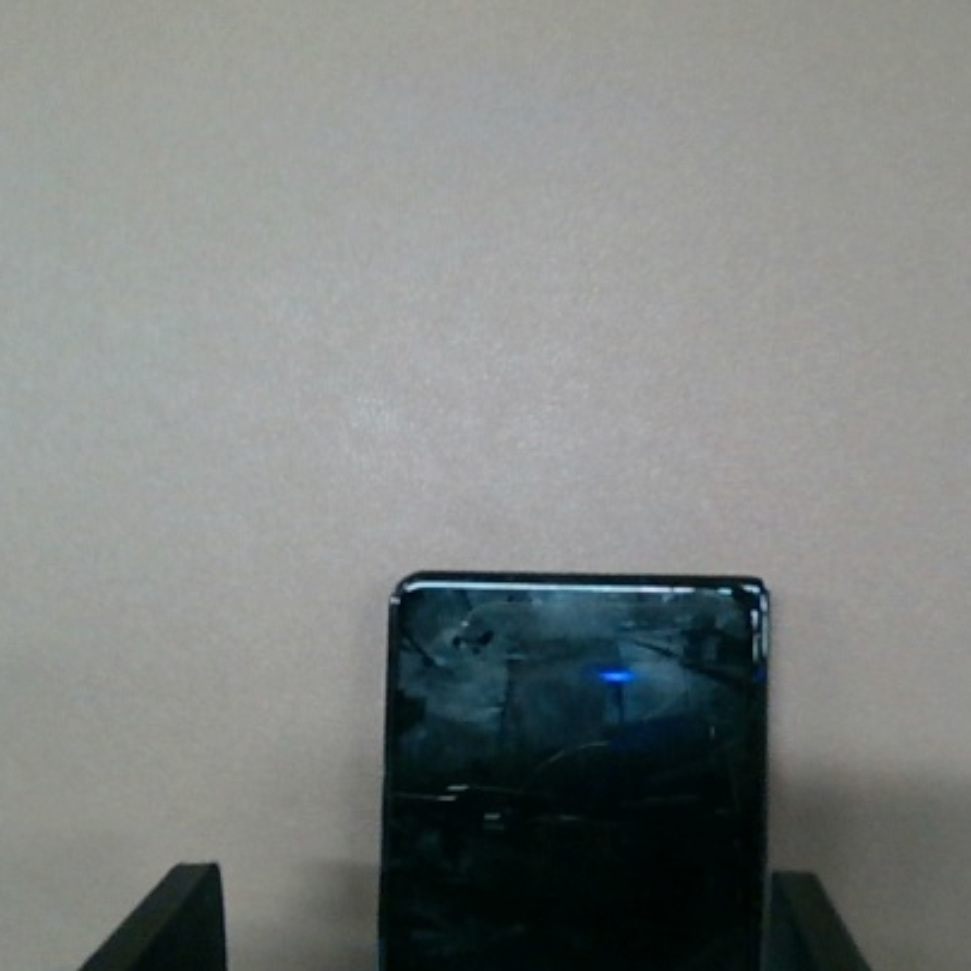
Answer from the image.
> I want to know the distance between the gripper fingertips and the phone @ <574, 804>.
About 20 mm from the phone @ <574, 804>.
